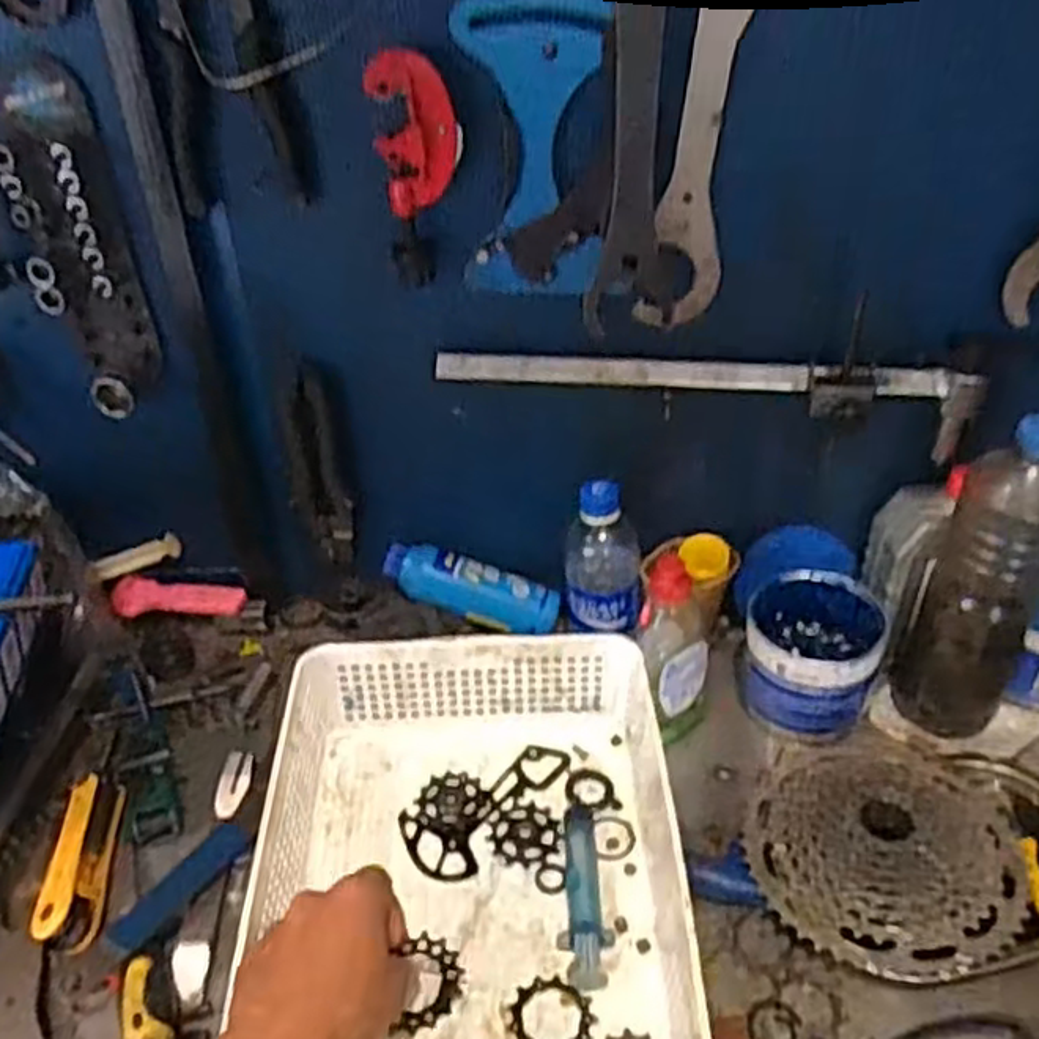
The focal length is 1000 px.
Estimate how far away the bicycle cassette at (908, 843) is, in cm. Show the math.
Endpoints: (742, 832), (1038, 832)
Actual size ~ 20.0 cm
Apparent size = 1038 - 742 = 296 px
Depth = focal length * actual size / apparent size = 1000 * 20.0 / 296 = 67.6 cm
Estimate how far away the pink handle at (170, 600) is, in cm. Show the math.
Endpoints: (109, 597), (247, 597)
Actual size ~ 12.5 cm
Apparent size = 247 - 109 = 138 px
Depth = focal length * actual size / apparent size = 1000 * 12.5 / 138 = 90.6 cm
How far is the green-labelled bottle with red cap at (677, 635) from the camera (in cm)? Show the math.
Endpoints: (652, 562), (694, 725)
Actual size ~ 12.7 cm
Apparent size = sqrt((694 - 652)**2 + (725 - 562)**2) = 168 px
Depth = focal length * actual size / apparent size = 1000 * 12.7 / 168 = 75.6 cm
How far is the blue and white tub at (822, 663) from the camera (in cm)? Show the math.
Endpoints: (813, 569), (813, 738)
Actual size ~ 13.2 cm
Apparent size = 738 - 569 = 169 px
Depth = focal length * actual size / apparent size = 1000 * 13.2 / 169 = 78.1 cm
